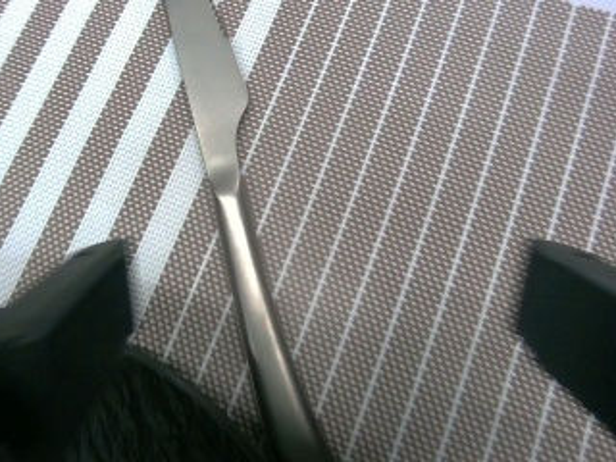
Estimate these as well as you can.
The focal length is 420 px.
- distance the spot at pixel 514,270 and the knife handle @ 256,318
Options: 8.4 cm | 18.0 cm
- 8.4 cm
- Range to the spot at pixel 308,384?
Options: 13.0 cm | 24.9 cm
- 13.0 cm
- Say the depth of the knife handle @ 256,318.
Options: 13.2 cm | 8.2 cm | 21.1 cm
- 13.2 cm
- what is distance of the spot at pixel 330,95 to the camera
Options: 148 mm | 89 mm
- 148 mm
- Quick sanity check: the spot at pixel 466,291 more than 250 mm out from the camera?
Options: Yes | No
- No
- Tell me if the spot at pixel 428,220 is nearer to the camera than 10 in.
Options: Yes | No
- Yes
